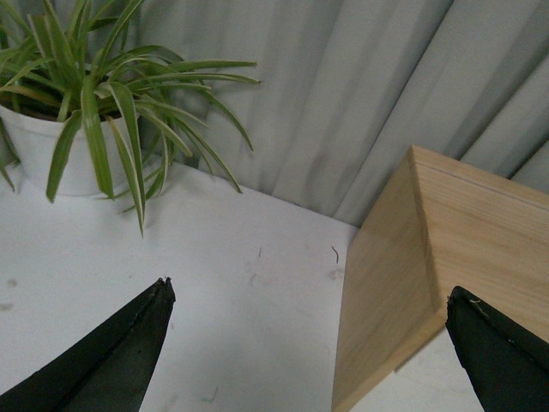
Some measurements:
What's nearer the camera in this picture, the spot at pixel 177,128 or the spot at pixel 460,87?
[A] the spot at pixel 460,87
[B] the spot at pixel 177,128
[A]
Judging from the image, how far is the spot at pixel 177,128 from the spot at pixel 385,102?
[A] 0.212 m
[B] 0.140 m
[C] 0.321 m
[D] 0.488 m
[C]
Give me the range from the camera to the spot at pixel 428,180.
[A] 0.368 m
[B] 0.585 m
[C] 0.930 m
[A]
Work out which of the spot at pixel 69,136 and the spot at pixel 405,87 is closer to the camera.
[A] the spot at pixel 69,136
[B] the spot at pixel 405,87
[A]
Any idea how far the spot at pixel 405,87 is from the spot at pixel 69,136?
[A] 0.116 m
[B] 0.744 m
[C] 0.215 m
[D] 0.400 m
[D]
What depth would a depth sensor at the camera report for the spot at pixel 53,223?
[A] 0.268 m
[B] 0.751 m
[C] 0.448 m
[C]
